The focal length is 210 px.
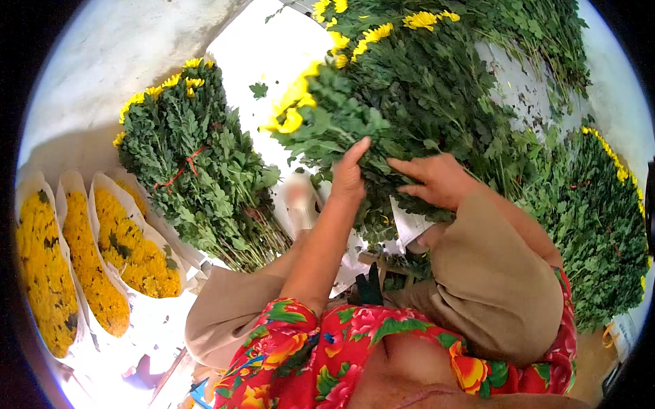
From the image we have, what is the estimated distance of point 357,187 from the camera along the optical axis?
14.63 inches

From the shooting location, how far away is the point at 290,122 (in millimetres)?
323

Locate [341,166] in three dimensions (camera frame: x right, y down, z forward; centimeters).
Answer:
(2.4, -6.6, 36.7)

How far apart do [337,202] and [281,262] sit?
229 millimetres

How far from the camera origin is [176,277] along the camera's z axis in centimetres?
61.2

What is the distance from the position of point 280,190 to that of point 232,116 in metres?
0.293

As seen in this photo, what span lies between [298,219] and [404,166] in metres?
0.348

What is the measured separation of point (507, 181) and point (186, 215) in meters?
0.972

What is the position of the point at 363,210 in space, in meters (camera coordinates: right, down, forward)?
(0.101, 0.017, 0.598)

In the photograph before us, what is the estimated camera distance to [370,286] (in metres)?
0.652

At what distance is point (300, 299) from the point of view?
1.158 ft

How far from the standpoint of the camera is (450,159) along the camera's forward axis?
0.315 m

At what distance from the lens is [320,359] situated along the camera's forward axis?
0.632 feet

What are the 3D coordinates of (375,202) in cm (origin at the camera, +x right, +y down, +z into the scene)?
(13.6, -0.5, 58.7)

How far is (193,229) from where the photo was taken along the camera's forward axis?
24.09 inches

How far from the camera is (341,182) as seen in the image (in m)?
0.367
